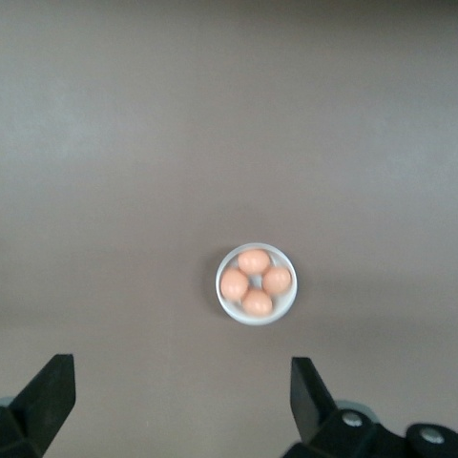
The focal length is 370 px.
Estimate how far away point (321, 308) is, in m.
0.595
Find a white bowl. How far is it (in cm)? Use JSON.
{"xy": [282, 301], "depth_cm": 55.5}
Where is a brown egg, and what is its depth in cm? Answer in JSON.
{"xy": [258, 302], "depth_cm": 53.1}
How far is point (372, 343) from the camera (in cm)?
60.1
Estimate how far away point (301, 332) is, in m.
0.600
